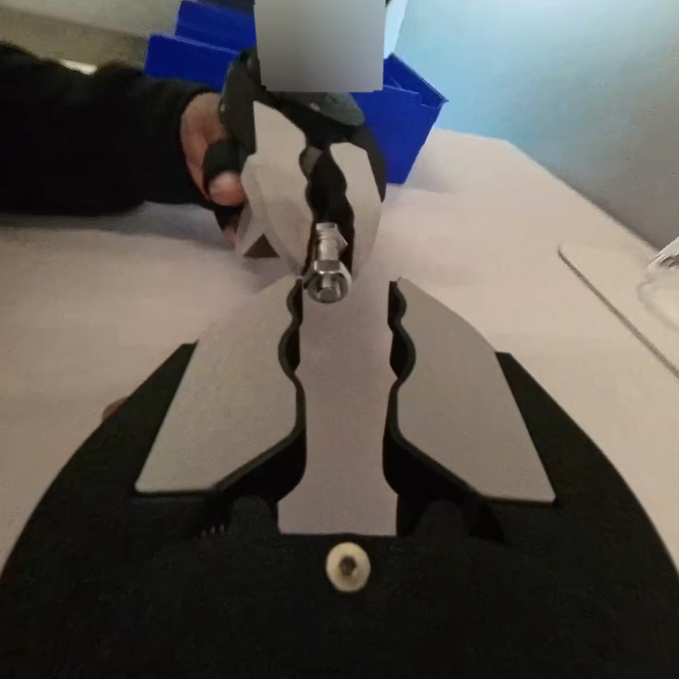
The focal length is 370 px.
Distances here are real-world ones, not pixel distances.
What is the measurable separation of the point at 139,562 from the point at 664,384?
1.188 feet

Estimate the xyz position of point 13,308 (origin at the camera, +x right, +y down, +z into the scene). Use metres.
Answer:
(-0.180, -0.018, 0.209)

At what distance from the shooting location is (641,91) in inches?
18.92

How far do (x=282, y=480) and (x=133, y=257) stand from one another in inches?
9.32

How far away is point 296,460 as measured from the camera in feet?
0.26

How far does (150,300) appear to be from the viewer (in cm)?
23.3

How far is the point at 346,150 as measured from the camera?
196 millimetres

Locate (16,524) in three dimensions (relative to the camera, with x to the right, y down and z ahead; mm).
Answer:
(-121, 68, 150)

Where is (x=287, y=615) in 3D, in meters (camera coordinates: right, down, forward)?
(-0.006, 0.032, 0.048)

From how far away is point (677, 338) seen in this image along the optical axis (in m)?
0.33

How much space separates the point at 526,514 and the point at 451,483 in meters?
0.01

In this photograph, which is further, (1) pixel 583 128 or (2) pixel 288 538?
(1) pixel 583 128

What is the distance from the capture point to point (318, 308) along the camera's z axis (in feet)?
0.86

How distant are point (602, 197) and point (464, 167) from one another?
0.724ft

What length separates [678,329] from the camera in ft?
1.11

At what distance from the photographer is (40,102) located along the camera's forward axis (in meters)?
0.22

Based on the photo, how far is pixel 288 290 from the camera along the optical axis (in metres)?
0.11

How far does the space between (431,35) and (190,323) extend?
1.10m

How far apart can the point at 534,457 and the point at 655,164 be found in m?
0.62

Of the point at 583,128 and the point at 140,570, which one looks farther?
the point at 583,128

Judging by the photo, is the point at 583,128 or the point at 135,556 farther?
the point at 583,128
